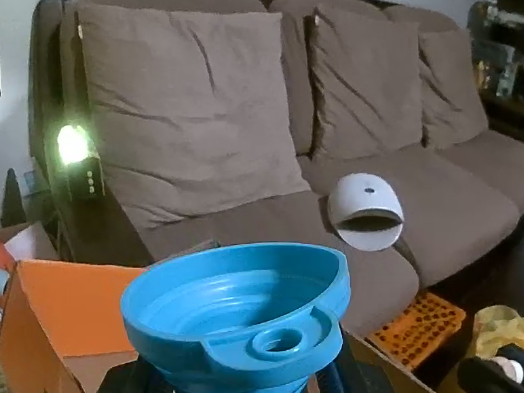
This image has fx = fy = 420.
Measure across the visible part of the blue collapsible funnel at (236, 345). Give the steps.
Real size ~ 5.1 cm
Edges: (174, 389), (347, 268)
Size in the image = sqrt((347 - 174)**2 + (389 - 268)**2) = 211 px
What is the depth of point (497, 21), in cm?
205.0
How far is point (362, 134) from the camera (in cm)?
127.5
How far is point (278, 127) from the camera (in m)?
1.08
